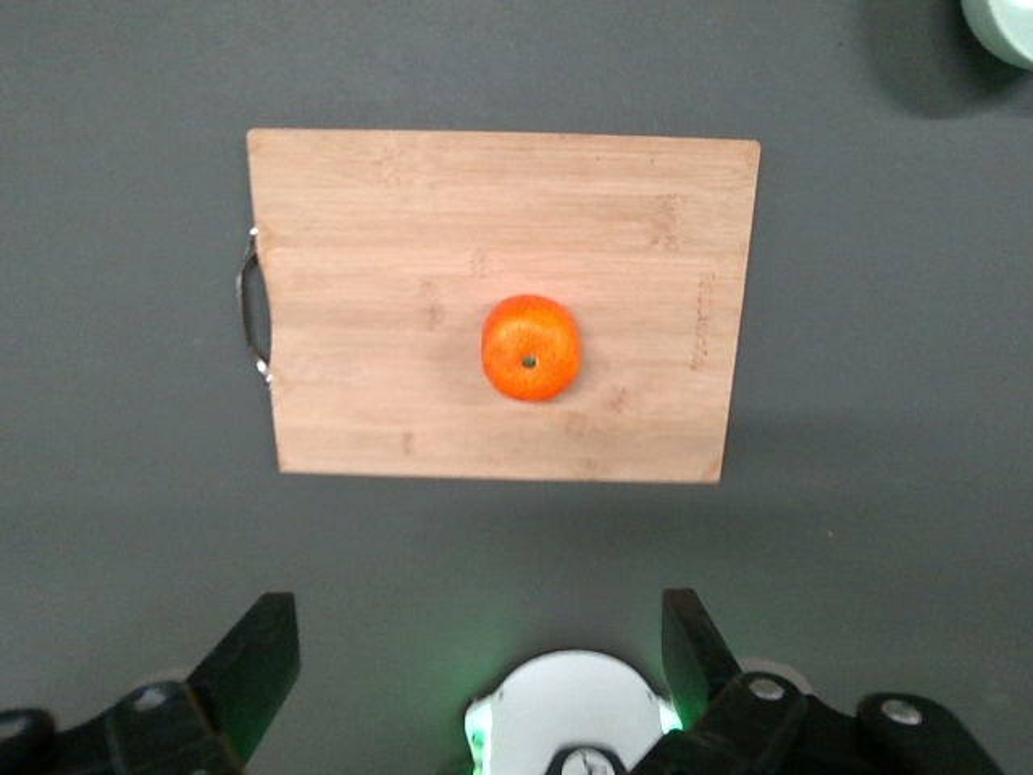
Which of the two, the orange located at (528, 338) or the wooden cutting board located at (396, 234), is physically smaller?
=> orange
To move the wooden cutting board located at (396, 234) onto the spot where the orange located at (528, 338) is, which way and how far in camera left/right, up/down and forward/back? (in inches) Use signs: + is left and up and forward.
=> [-3.5, -2.8, -1.3]
